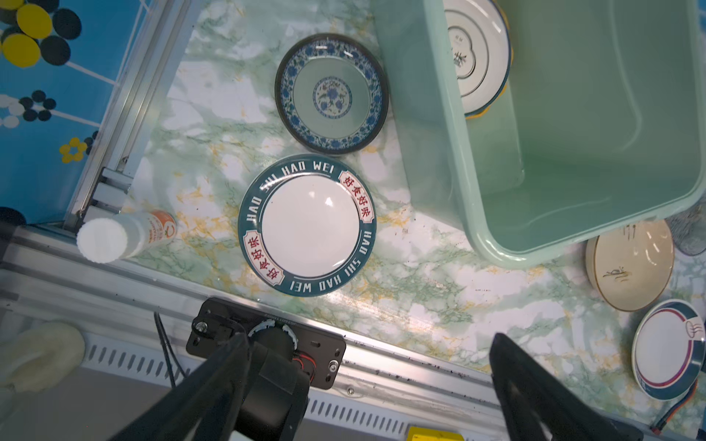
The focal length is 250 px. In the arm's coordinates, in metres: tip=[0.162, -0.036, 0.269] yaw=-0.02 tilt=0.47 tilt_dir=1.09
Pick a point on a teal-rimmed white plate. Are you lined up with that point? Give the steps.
Teal-rimmed white plate: at (307, 225)
Spot straight below the gripper: (324, 234)
Offset right in the picture ≈ -0.024 m
Offset up in the picture ≈ 0.013 m
Picture right, in the arm's axes = (cos(yaw), sin(yaw)) = (cos(-0.02), sin(-0.02)) = (1.000, -0.020)
Picture up, in the arm's axes = (-sin(yaw), cos(yaw)) = (0.020, 1.000)
Move = offset right × picture right + offset up × picture up = -0.024 × (1.000, -0.020) + 0.013 × (0.020, 1.000) = (-0.024, 0.013) m
New position = tip + move = (0.162, -0.036) + (-0.024, 0.013) = (0.138, -0.023) m
Length of the move = √((-0.024)² + 0.013²) = 0.027 m
Lined up (within 0.02 m)? 0.027 ≥ 0.02, so no
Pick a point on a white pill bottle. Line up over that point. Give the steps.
White pill bottle: at (122, 236)
Spot straight below the gripper: (324, 234)
Offset right in the picture ≈ -0.199 m
Offset up in the picture ≈ 0.017 m
Picture right, in the arm's axes = (cos(yaw), sin(yaw)) = (cos(-0.02), sin(-0.02)) = (1.000, -0.020)
Picture up, in the arm's axes = (-sin(yaw), cos(yaw)) = (0.020, 1.000)
Move = offset right × picture right + offset up × picture up = -0.199 × (1.000, -0.020) + 0.017 × (0.020, 1.000) = (-0.199, 0.021) m
New position = tip + move = (0.162, -0.036) + (-0.199, 0.021) = (-0.037, -0.015) m
Length of the move = √((-0.199)² + 0.021²) = 0.200 m
Lined up before moving (within 0.02 m)? 0.200 ≥ 0.02, so no
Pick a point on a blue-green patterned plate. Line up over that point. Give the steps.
Blue-green patterned plate: at (331, 93)
Spot straight below the gripper: (324, 234)
Offset right in the picture ≈ 0.011 m
Offset up in the picture ≈ 0.186 m
Picture right, in the arm's axes = (cos(yaw), sin(yaw)) = (cos(-0.02), sin(-0.02)) = (1.000, -0.020)
Picture up, in the arm's axes = (-sin(yaw), cos(yaw)) = (0.020, 1.000)
Move = offset right × picture right + offset up × picture up = 0.011 × (1.000, -0.020) + 0.186 × (0.020, 1.000) = (0.015, 0.186) m
New position = tip + move = (0.162, -0.036) + (0.015, 0.186) = (0.177, 0.150) m
Length of the move = √(0.015² + 0.186²) = 0.187 m
Lined up before moving (within 0.02 m)? 0.187 ≥ 0.02, so no
